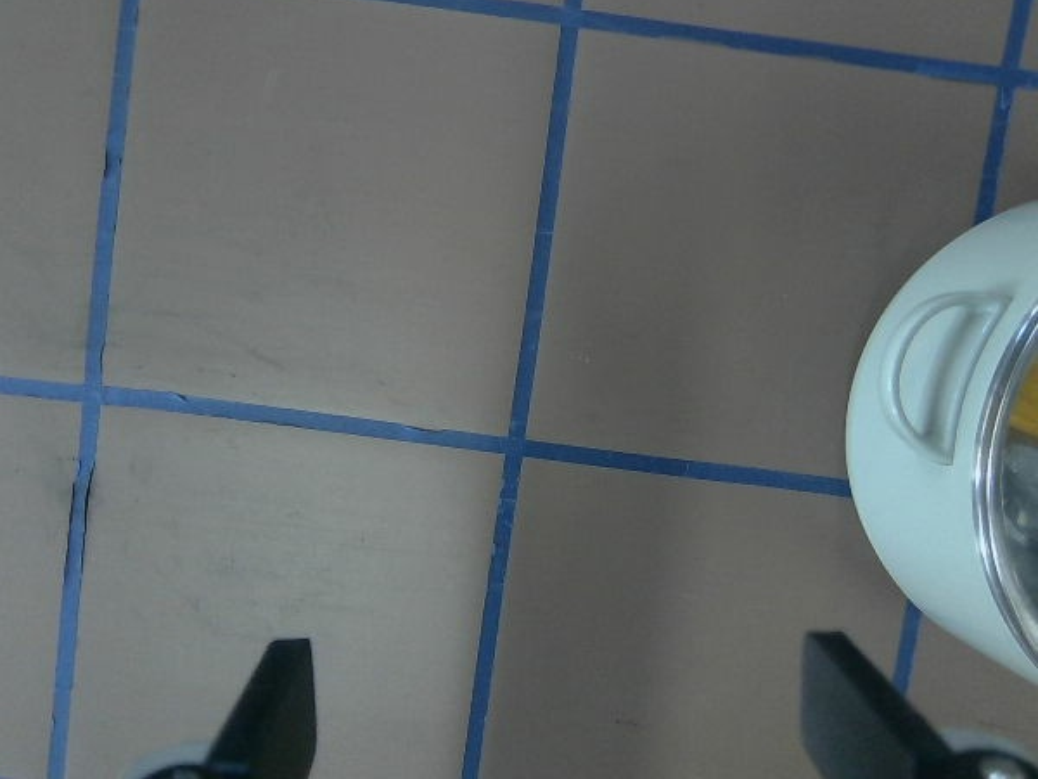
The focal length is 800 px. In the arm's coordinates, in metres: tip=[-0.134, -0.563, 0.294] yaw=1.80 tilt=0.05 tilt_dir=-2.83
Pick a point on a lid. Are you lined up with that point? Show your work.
Lid: at (1000, 428)
Going straight down, the gripper lands at: (513, 438)
Gap right in the picture ~ 0.197 m
Gap up in the picture ~ 0.021 m
Picture right, in the arm's axes = (cos(yaw), sin(yaw)) = (cos(1.80), sin(1.80)) = (-0.227, 0.974)
Picture up, in the arm's axes = (-sin(yaw), cos(yaw)) = (-0.974, -0.227)
Move = gap right * picture right + gap up * picture up = 0.197 * (-0.227, 0.974) + 0.021 * (-0.974, -0.227) = (-0.065, 0.187) m
New position = tip + move = (-0.134, -0.563) + (-0.065, 0.187) = (-0.199, -0.376) m
Distance to move = sqrt((-0.065)**2 + 0.187**2) = 0.198 m
Lined up (within 0.02 m)? 0.198 >= 0.02, so no
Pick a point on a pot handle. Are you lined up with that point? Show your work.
Pot handle: at (981, 303)
Going straight down, the gripper lands at: (513, 438)
Gap right in the picture ~ 0.198 m
Gap up in the picture ~ 0.072 m
Picture right, in the arm's axes = (cos(yaw), sin(yaw)) = (cos(1.80), sin(1.80)) = (-0.227, 0.974)
Picture up, in the arm's axes = (-sin(yaw), cos(yaw)) = (-0.974, -0.227)
Move = gap right * picture right + gap up * picture up = 0.198 * (-0.227, 0.974) + 0.072 * (-0.974, -0.227) = (-0.115, 0.177) m
New position = tip + move = (-0.134, -0.563) + (-0.115, 0.177) = (-0.249, -0.386) m
Distance to move = sqrt((-0.115)**2 + 0.177**2) = 0.211 m
Lined up (within 0.02 m)? 0.211 >= 0.02, so no
